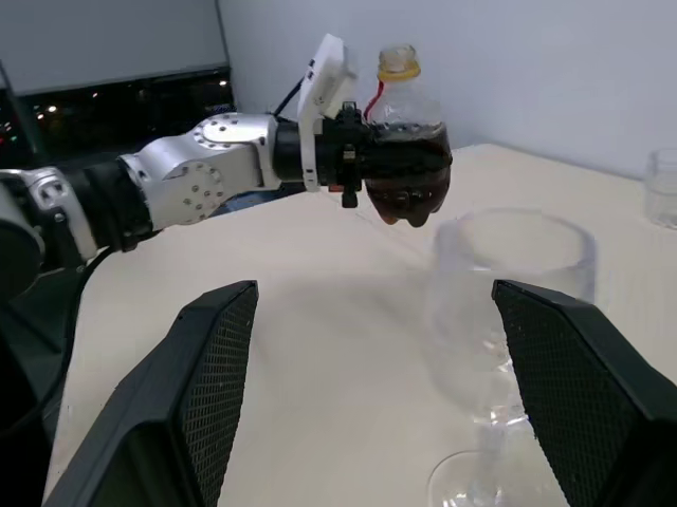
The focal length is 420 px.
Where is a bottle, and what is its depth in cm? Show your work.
Pixel: (403, 115)
Edge pixels: (379, 136), (446, 136)
Size in the image = 446 - 379 = 67 px
True size ~ 5.3 cm
Distance = focal length * true size / size in the image = 420 * 5.3 / 67 = 33.2 cm
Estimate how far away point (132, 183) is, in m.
0.307
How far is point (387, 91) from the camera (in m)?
0.336
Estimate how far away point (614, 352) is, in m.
0.066
